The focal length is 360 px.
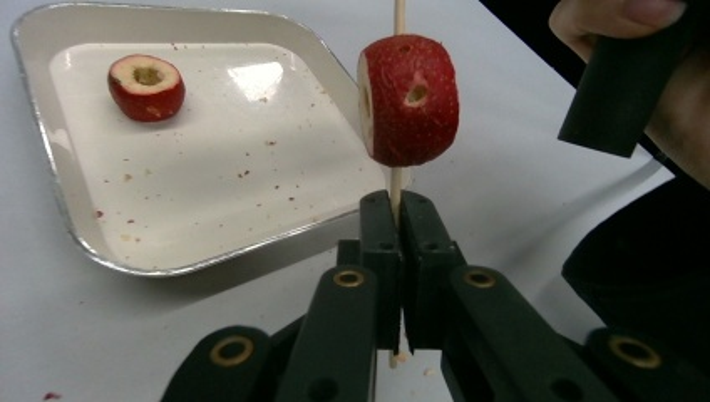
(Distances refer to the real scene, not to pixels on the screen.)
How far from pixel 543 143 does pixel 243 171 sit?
0.253 m

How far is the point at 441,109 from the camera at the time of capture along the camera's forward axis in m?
0.071

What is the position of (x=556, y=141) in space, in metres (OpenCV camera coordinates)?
(0.176, -0.052, 0.317)

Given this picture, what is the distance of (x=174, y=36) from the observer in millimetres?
202

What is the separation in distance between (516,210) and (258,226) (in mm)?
167

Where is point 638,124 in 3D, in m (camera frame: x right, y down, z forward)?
(0.090, -0.024, 0.115)

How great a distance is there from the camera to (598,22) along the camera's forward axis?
111mm

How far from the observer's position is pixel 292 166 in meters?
0.183

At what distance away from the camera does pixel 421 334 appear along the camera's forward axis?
0.069m

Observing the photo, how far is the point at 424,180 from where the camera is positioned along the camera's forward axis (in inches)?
8.67

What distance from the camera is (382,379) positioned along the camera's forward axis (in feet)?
0.461

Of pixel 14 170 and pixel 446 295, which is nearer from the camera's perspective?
pixel 446 295

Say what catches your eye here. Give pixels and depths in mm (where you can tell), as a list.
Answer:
- tray (123, 188): 144 mm
- thin wooden skewer (399, 17)

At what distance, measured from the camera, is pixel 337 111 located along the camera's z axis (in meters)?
0.222

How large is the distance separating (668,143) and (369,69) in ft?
0.403

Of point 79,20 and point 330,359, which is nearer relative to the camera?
point 330,359

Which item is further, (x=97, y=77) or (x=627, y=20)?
(x=97, y=77)

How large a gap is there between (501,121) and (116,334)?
0.954ft
